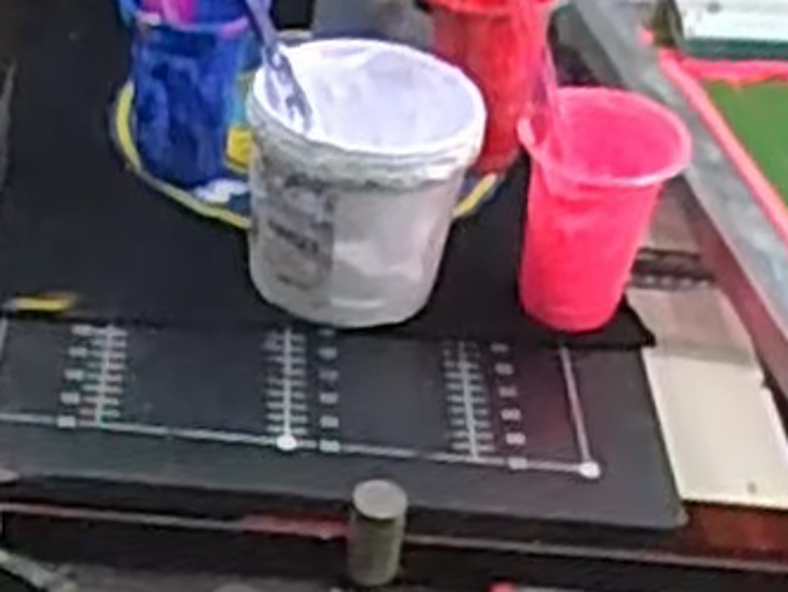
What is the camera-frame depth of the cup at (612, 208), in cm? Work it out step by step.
Edges: (594, 85), (594, 331)
Actual size across the line of sight ~ 13.8 cm
Size in the image = 331 - 85 = 246 px
Focal length ~ 1670 px
Depth = focal length * actual size / size in the image = 1670 * 13.8 / 246 = 93.7 cm
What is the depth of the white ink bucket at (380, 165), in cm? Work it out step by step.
Edges: (365, 38), (365, 328)
Actual size across the line of sight ~ 16.6 cm
Size in the image = 328 - 38 = 290 px
Depth = focal length * actual size / size in the image = 1670 * 16.6 / 290 = 95.6 cm
